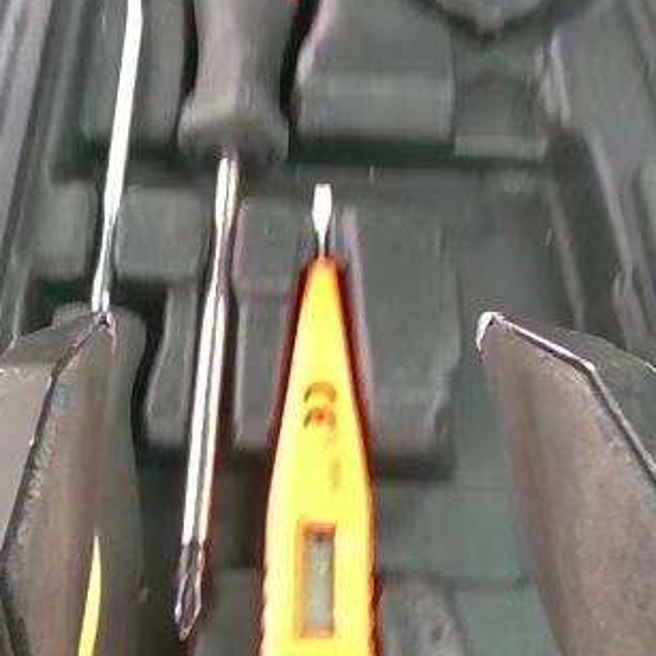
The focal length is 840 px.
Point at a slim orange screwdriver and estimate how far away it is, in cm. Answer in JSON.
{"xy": [313, 492], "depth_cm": 13.4}
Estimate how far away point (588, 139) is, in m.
0.172
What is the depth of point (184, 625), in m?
0.133
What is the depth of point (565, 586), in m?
0.113
